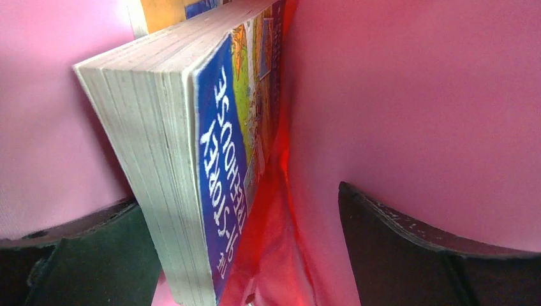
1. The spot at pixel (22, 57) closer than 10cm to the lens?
Yes.
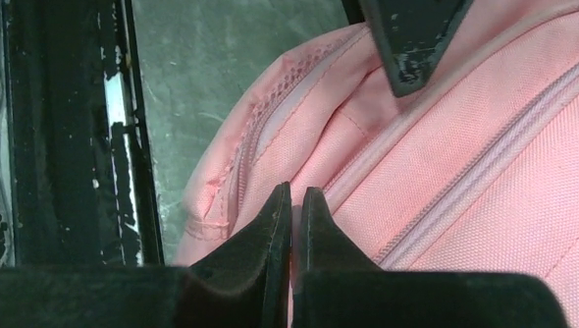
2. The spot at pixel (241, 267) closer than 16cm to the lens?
Yes.
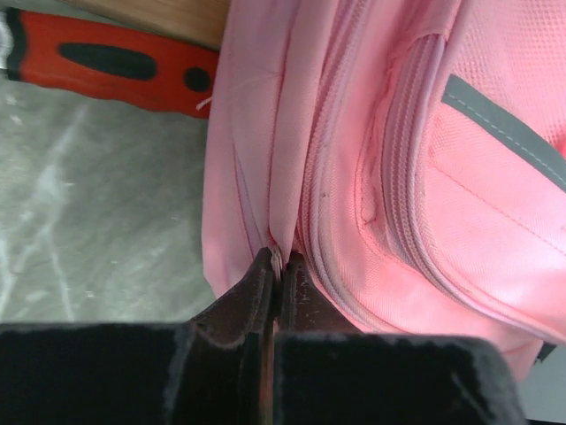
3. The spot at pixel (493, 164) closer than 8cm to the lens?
No.
